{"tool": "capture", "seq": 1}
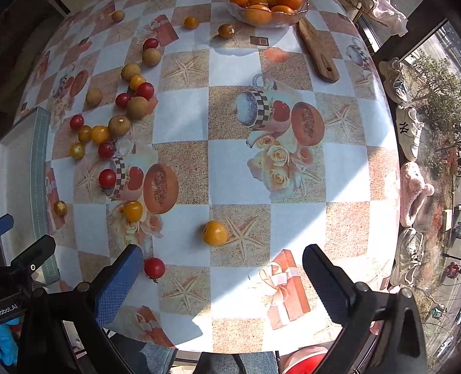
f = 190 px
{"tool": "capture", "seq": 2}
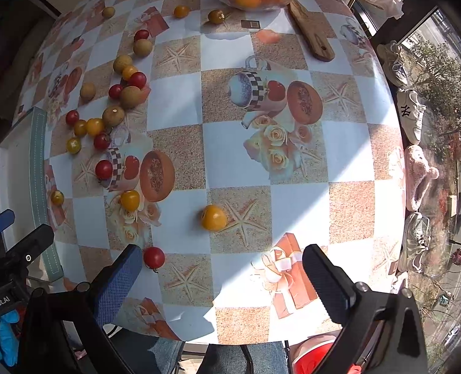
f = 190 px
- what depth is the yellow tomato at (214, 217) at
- ~6.5 inches
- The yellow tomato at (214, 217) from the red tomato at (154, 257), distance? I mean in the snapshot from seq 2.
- ~2.9 inches
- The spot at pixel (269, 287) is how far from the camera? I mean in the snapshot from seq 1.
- ~7.2 inches
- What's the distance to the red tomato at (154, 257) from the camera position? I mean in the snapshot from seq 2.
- ~6.7 inches
